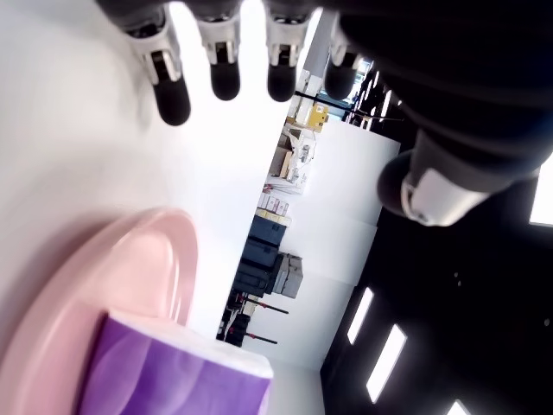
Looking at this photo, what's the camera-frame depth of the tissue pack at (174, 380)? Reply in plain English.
Roughly 3.9 inches from the viewpoint.
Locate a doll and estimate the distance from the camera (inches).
I don't see the doll anywhere in the frame.
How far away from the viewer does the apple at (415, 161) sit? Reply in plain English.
I can't answer that: there isn't an apple in the photo.
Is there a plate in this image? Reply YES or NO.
YES.
